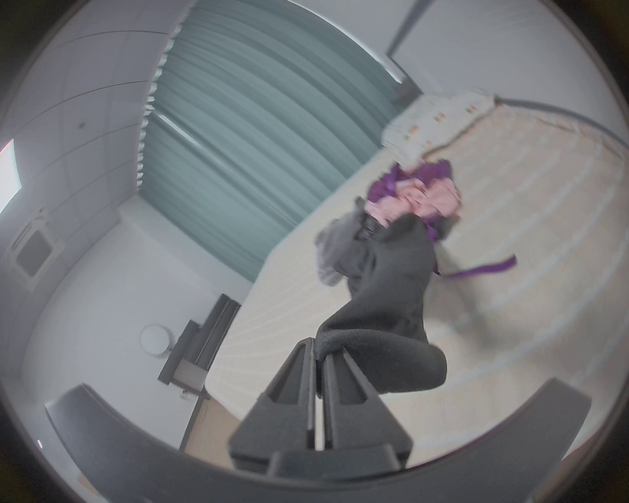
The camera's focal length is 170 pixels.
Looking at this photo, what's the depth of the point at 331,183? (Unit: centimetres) About 158.4 cm
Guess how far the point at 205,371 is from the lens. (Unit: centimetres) About 191.8 cm
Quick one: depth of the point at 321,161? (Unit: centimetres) About 146.3 cm
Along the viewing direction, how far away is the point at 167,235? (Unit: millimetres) About 2289 mm
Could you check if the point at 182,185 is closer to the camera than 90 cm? Nope
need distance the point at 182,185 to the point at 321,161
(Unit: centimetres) About 191.2 cm
